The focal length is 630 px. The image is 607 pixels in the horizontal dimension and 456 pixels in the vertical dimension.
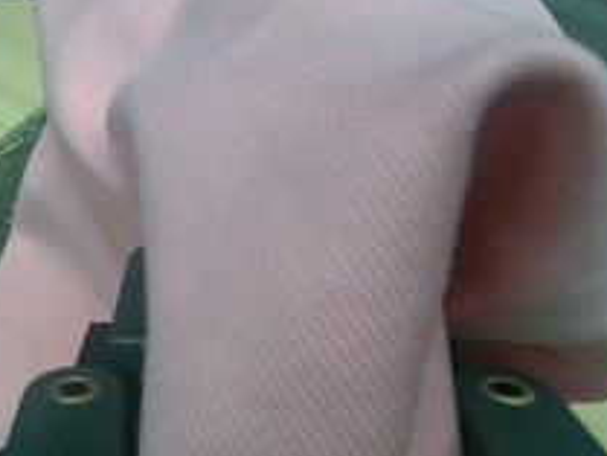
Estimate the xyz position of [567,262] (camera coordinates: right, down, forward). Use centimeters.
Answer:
(3.3, 0.5, 8.7)

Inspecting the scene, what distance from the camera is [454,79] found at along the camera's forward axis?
6.9 centimetres

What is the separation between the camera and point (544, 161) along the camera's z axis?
0.263 feet

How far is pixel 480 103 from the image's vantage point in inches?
2.73

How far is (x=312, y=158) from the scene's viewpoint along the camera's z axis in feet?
0.229

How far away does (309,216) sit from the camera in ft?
0.222

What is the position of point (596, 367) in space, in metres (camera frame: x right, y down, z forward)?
(0.042, 0.021, 0.100)

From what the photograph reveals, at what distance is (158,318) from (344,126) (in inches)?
1.16

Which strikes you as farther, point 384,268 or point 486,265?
point 486,265

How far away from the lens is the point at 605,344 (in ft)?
0.314

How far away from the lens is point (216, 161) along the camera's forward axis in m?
0.073

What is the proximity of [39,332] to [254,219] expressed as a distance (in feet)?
0.306

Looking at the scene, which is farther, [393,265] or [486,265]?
[486,265]

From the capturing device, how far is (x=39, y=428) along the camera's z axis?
65 mm

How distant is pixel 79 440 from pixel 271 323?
2.4cm

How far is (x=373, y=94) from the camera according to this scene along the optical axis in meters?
0.071

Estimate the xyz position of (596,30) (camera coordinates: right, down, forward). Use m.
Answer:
(0.740, -0.507, 1.784)

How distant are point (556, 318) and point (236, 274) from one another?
48mm

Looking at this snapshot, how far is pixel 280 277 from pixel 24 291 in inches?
4.09

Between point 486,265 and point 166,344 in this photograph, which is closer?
point 166,344
